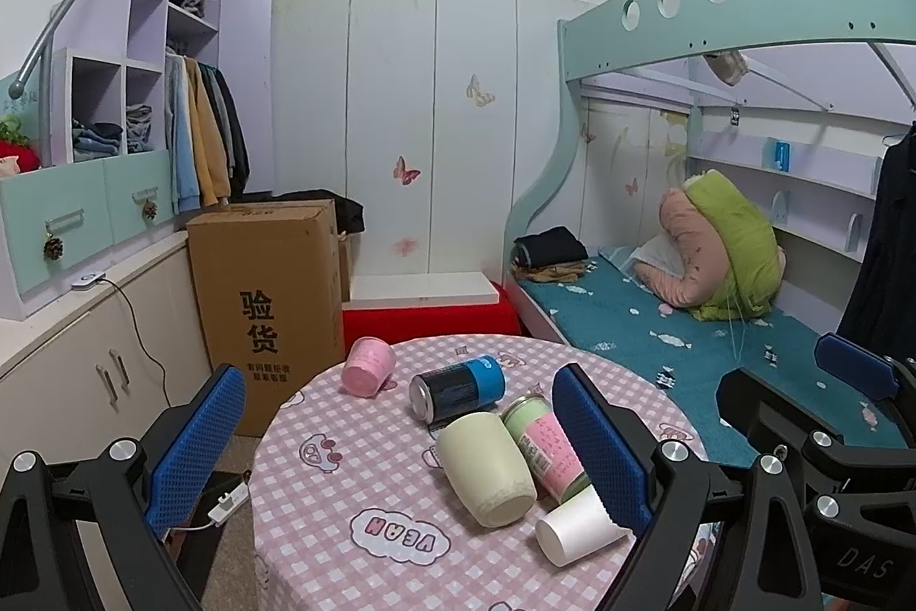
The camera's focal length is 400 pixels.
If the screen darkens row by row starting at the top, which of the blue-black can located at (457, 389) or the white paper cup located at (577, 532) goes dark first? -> The blue-black can.
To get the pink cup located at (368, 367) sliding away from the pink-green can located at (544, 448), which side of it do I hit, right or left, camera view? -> Right.
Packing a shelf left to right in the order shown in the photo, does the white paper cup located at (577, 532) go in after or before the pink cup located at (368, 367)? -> After.
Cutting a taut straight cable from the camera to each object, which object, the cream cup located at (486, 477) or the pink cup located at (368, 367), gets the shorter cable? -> The cream cup.
